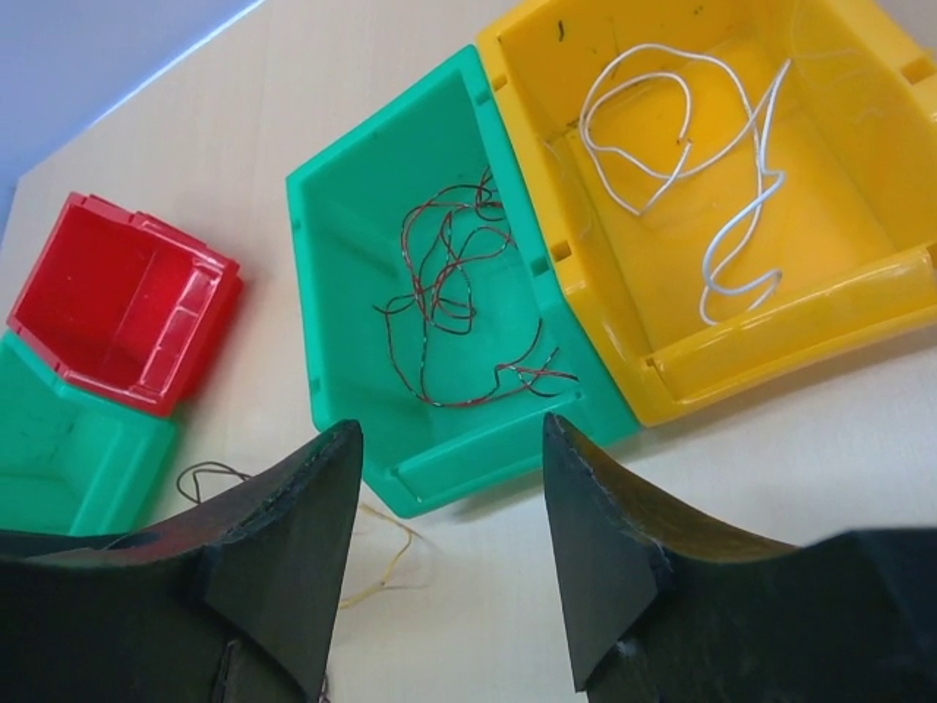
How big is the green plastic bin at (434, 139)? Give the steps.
Real size ≈ 18.2 cm
Edge pixels: (350, 132), (501, 481)
Size in pixels = sqrt((501 - 350)^2 + (481 - 132)^2) = 380 px
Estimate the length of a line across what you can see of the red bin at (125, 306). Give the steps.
Real size ≈ 12.1 cm
Edge pixels: (84, 389), (166, 225)
Size in pixels = sqrt((166 - 84)^2 + (389 - 225)^2) = 183 px
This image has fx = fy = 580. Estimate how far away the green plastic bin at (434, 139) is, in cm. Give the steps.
Depth = focal length * real size / size in pixels = 580 * 18.2 / 380 = 27.8 cm
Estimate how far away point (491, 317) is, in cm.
30.2
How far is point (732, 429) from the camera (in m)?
0.23
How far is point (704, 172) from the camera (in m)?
0.26
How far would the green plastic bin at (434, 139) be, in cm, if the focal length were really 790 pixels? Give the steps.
Depth = focal length * real size / size in pixels = 790 * 18.2 / 380 = 37.8 cm
